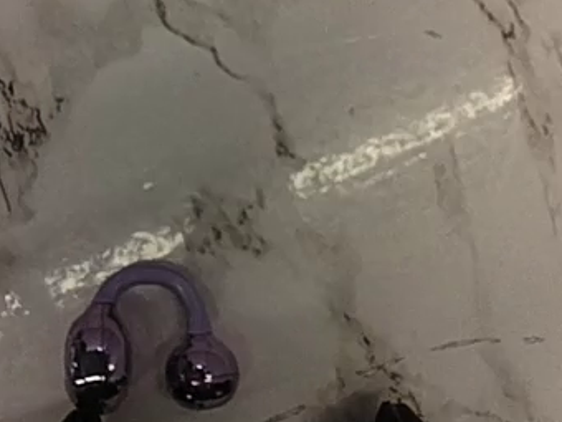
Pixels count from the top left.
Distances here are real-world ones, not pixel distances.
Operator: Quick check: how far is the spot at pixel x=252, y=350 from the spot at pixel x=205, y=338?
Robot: 0.9 cm.
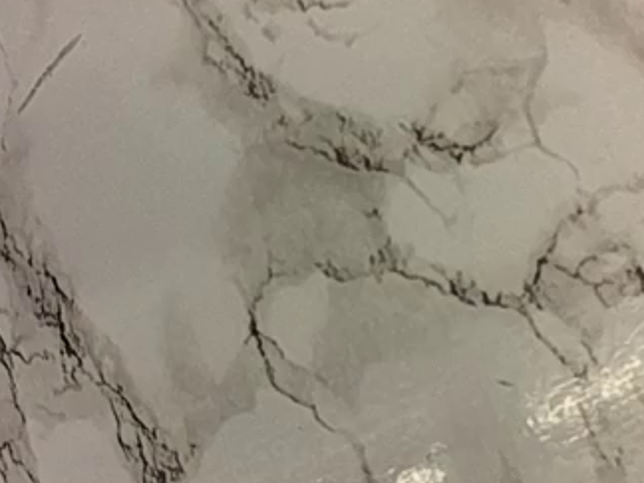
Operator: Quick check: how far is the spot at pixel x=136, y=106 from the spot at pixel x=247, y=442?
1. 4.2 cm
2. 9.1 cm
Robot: 2. 9.1 cm
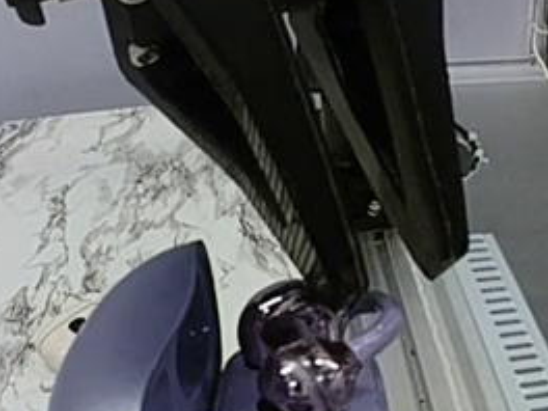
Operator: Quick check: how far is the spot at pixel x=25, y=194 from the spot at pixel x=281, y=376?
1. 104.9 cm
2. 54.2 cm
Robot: 2. 54.2 cm
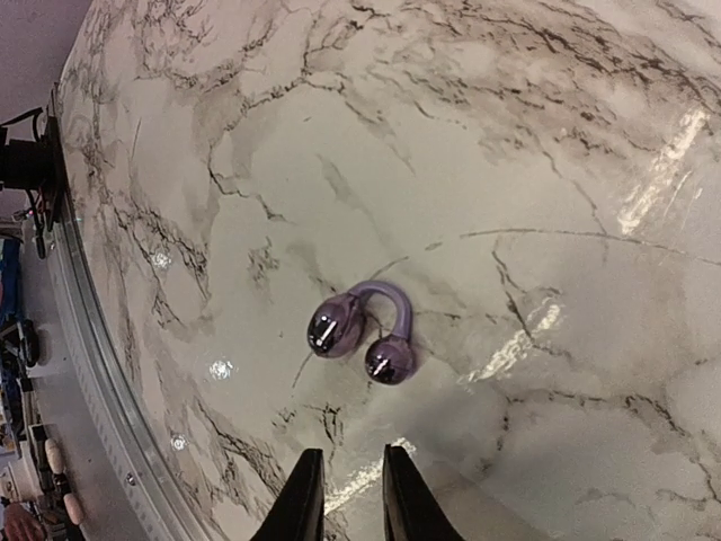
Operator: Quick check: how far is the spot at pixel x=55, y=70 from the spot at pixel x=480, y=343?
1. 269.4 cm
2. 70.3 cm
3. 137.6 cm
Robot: 2. 70.3 cm
